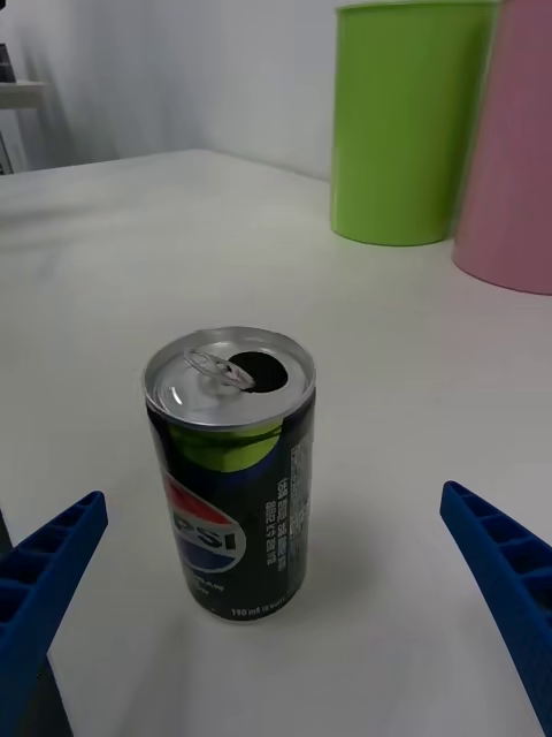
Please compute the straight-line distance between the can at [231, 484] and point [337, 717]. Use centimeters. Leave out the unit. 9.4
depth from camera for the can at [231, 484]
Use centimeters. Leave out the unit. 12.6
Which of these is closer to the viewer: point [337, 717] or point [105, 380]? point [337, 717]
